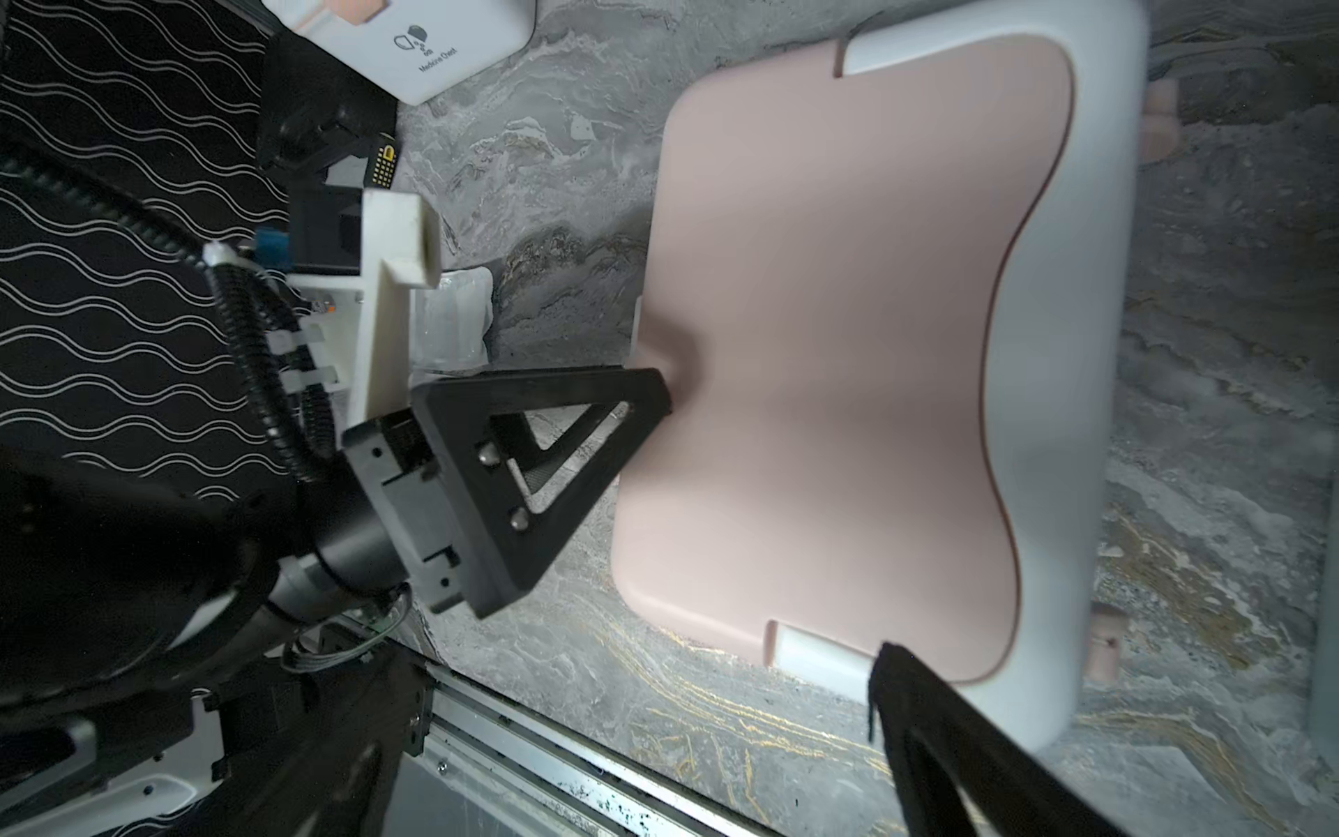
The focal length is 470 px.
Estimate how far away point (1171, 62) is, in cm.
23.5
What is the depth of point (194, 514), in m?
0.17
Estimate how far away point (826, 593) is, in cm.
17.6
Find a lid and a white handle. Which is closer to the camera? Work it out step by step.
Lid: pixel (832, 361), depth ≈ 17.8 cm
White handle: pixel (1049, 361), depth ≈ 14.6 cm
Comparison: 14.6 < 17.8
Answer: white handle
